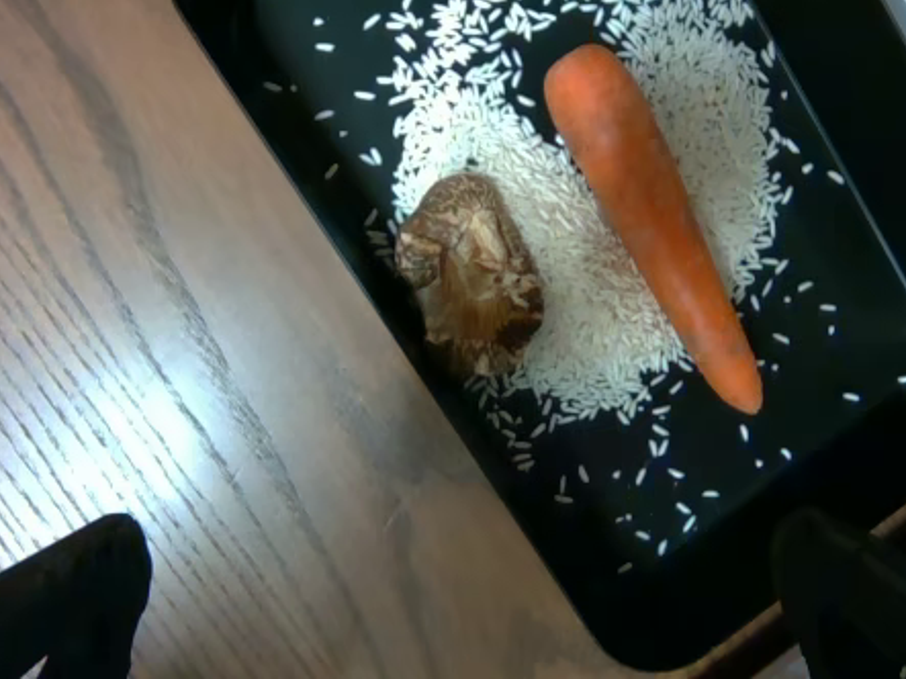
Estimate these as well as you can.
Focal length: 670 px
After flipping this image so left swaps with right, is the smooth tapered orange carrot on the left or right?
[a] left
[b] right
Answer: a
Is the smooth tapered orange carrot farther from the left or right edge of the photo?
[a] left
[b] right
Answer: a
